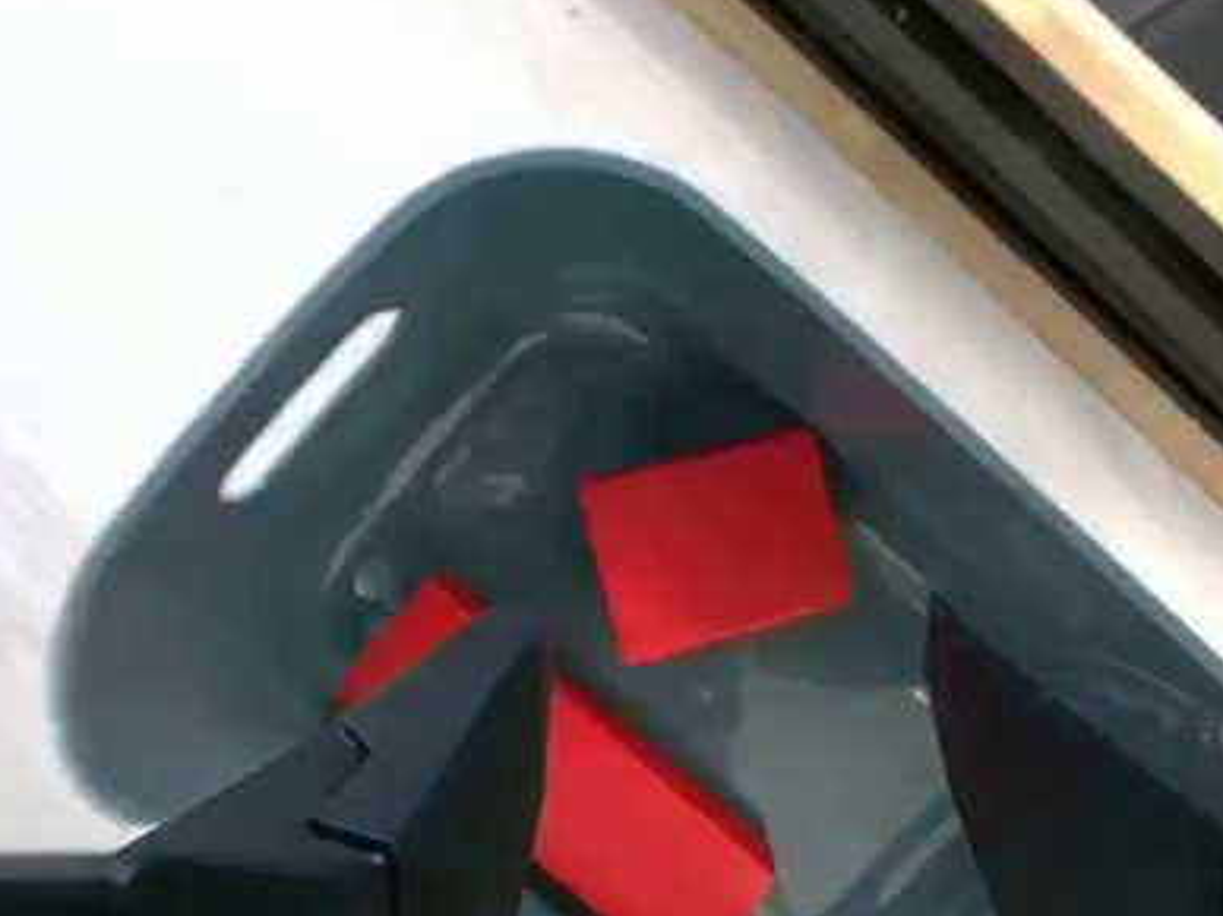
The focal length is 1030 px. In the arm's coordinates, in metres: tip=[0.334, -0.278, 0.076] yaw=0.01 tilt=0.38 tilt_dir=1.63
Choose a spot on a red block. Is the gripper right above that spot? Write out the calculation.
Red block: pixel (712, 525)
Spot straight below the gripper: (739, 593)
Error right in the picture ≈ -0.004 m
Error up in the picture ≈ 0.010 m
Picture right, in the arm's axes = (cos(yaw), sin(yaw)) = (cos(0.01), sin(0.01)) = (1.000, 0.010)
Picture up, in the arm's axes = (-sin(yaw), cos(yaw)) = (-0.010, 1.000)
Move = error right × picture right + error up × picture up = -0.004 × (1.000, 0.010) + 0.010 × (-0.010, 1.000) = (-0.004, 0.010) m
Target = tip + move = (0.334, -0.278) + (-0.004, 0.010) = (0.330, -0.268) m
Distance to move = √((-0.004)² + 0.010²) = 0.011 m
Lined up (within 0.02 m)? 0.011 < 0.02, so yes
